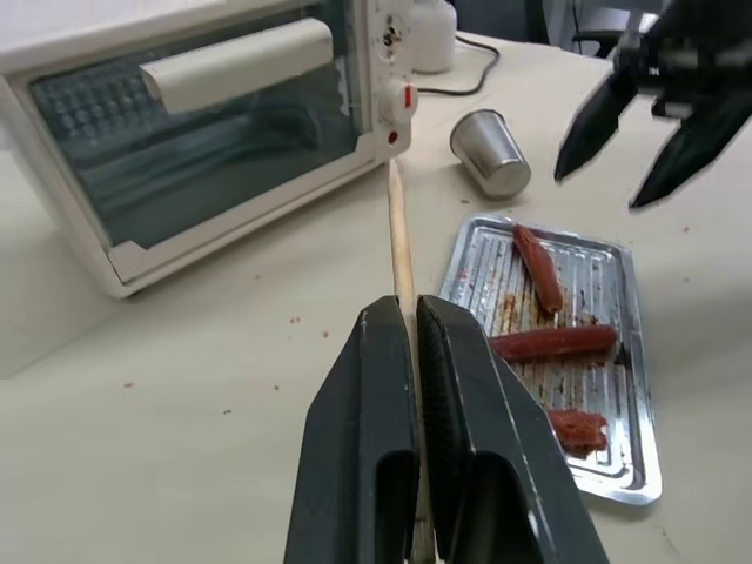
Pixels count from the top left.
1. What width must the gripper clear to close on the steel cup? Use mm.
53
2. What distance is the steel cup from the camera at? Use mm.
425
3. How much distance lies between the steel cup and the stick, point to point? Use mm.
324
